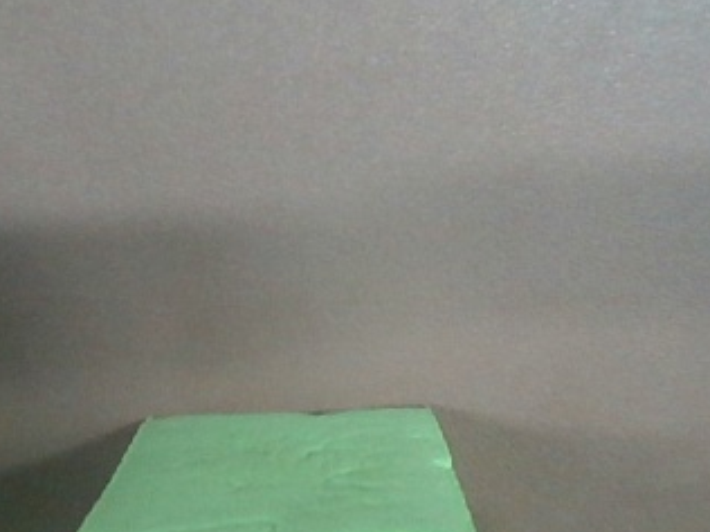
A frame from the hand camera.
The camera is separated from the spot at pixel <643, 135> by 17.0cm.
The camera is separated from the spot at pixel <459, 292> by 17.6cm.
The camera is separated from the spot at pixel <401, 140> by 16.9cm.
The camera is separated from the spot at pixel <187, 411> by 17.9cm.
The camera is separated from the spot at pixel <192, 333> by 17.6cm.
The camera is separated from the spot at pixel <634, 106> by 16.9cm.
